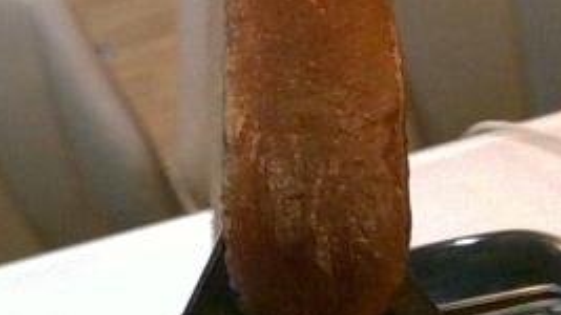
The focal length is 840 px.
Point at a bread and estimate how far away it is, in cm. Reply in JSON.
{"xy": [314, 156], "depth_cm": 7.8}
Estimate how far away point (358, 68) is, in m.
0.083
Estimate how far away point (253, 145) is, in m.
0.079
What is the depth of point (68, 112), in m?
0.920
